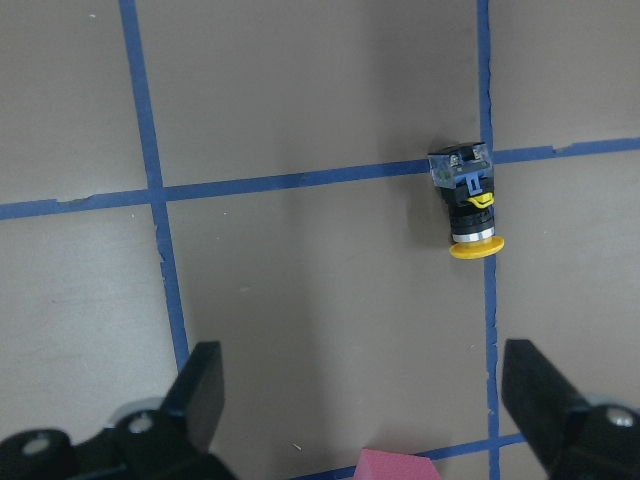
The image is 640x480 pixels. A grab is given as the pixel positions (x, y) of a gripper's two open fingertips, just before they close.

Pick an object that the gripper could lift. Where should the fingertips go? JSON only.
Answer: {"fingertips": [[429, 209], [495, 188]]}

